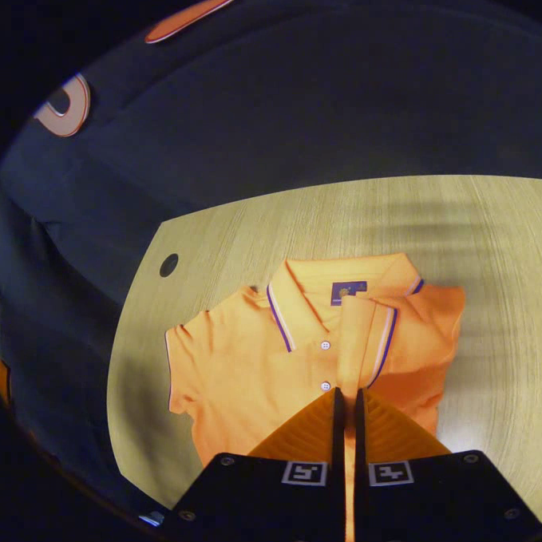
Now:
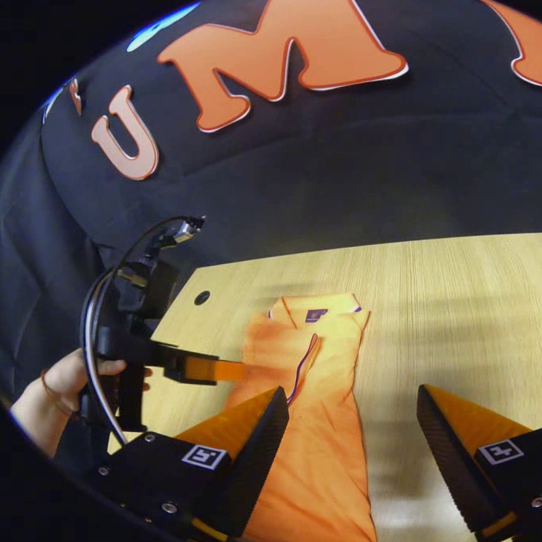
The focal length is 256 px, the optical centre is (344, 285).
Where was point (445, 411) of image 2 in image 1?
on the gripper
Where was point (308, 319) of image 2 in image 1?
[335, 300]
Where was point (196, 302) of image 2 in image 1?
[163, 272]
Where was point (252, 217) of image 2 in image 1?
[226, 140]
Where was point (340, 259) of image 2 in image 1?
[369, 194]
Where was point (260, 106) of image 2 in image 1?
out of view
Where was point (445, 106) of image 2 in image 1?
out of view
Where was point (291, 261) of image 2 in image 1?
[291, 200]
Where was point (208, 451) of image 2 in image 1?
on the gripper
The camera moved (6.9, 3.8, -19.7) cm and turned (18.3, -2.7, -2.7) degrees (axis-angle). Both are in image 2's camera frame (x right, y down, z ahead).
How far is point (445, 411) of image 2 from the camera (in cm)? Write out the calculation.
Same point in image 1: it moves with the camera, so can't triangulate
Depth by eye: about 10.8 cm
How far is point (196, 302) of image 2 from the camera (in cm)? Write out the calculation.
Same point in image 1: (163, 272)
Lens distortion: too large to triangulate
Depth by eye: about 62.3 cm
